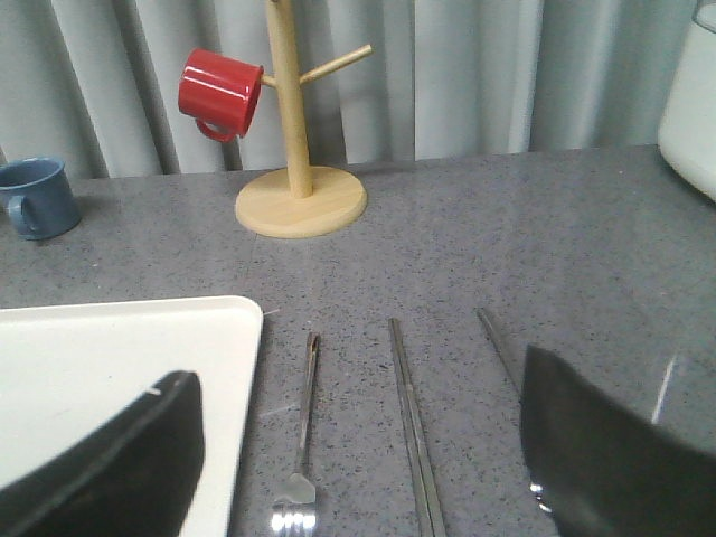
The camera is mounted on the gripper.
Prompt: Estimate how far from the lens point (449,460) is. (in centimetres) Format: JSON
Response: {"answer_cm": 34.9}

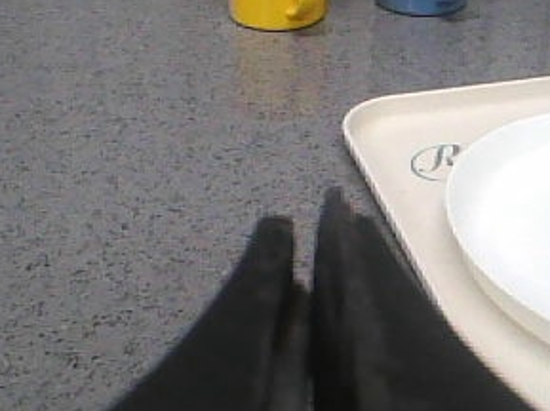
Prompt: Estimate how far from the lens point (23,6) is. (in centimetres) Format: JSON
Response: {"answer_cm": 66.8}

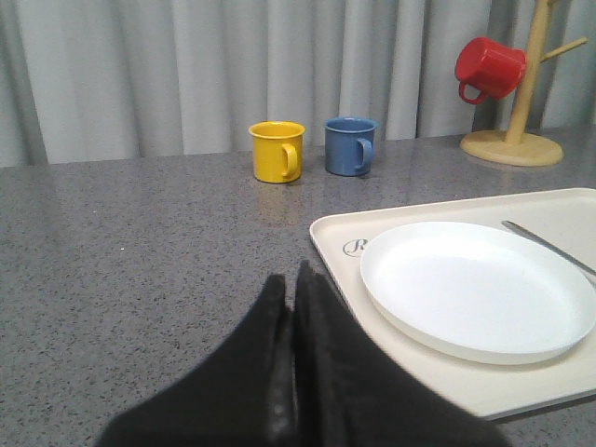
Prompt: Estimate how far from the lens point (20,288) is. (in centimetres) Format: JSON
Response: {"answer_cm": 40.5}

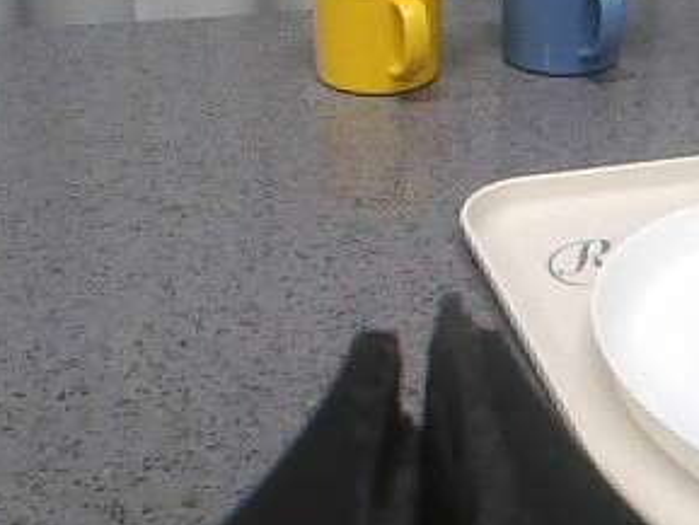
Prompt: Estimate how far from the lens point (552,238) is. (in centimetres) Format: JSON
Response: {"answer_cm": 48.0}

